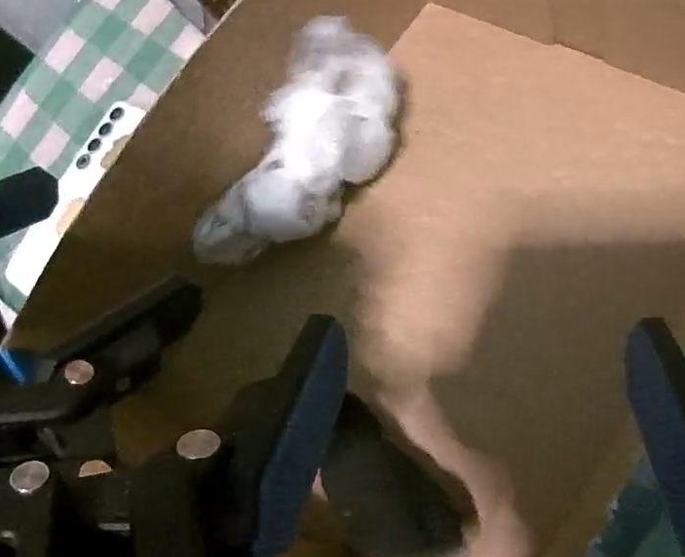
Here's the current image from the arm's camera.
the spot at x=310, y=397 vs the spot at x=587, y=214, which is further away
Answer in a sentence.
Given the spot at x=310, y=397 and the spot at x=587, y=214, the farther one from the lens is the spot at x=587, y=214.
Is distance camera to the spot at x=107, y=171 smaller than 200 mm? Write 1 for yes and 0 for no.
0
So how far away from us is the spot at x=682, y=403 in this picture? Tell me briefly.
The spot at x=682, y=403 sits 81 mm from the camera.
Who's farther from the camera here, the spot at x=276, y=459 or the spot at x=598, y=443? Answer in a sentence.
For the spot at x=276, y=459 versus the spot at x=598, y=443, the deeper object is the spot at x=598, y=443.
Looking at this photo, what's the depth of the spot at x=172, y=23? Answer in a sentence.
Along the camera's viewing axis, the spot at x=172, y=23 is 439 mm out.
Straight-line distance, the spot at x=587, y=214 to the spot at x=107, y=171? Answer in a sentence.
The distance from the spot at x=587, y=214 to the spot at x=107, y=171 is 225 mm.
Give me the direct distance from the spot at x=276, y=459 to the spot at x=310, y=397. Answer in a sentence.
Taking depth into account, the spot at x=276, y=459 and the spot at x=310, y=397 are 17 mm apart.
